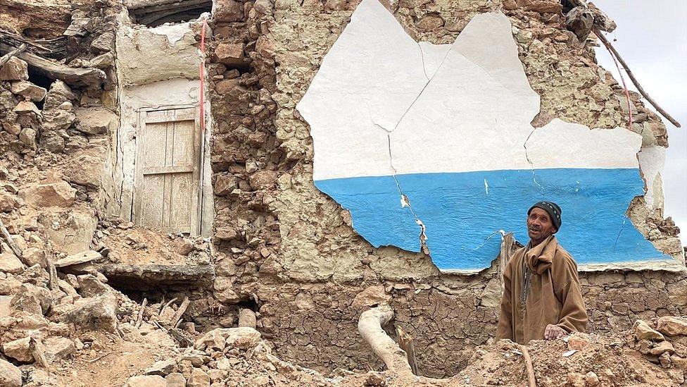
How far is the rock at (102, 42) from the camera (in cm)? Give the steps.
Edges: (89, 46), (114, 46)
Real size ≈ 25.7 cm
Size in the image = 114 − 89 = 25 px
Focal length ≈ 660 px
Distance from the camera = focal length × real size / size in the image = 660 × 25.7 / 25 = 678.5 cm
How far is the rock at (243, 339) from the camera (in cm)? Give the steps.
Edges: (227, 333), (261, 339)
Real size ≈ 18.2 cm
Size in the image = √((261 − 227)² + (339 − 333)²) = 35 px
Distance from the camera = focal length × real size / size in the image = 660 × 18.2 / 35 = 343.2 cm
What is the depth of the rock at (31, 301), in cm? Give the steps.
Edges: (14, 295), (51, 305)
Real size ≈ 20.6 cm
Size in the image = √((51 − 14)² + (305 − 295)²) = 38 px
Distance from the camera = focal length × real size / size in the image = 660 × 20.6 / 38 = 357.8 cm
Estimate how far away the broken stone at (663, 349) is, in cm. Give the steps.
Edges: (648, 351), (673, 345)
Real size ≈ 12.2 cm
Size in the image = √((673 − 648)² + (351 − 345)²) = 26 px
Distance from the camera = focal length × real size / size in the image = 660 × 12.2 / 26 = 309.7 cm
